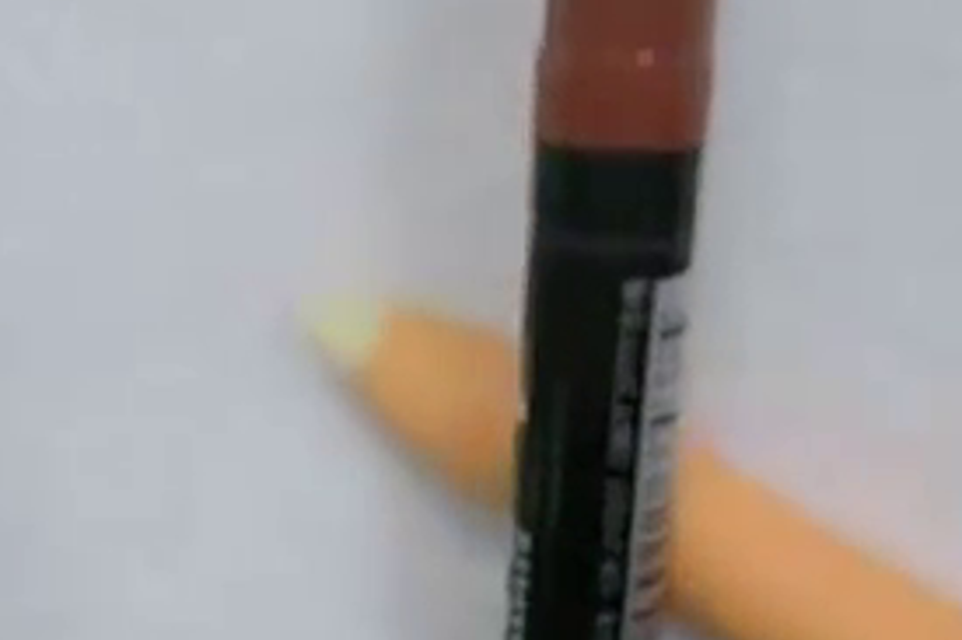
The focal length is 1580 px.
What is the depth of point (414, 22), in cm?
12.7
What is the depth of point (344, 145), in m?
0.132
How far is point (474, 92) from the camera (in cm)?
12.8
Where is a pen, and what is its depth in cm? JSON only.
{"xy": [624, 64], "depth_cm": 10.6}
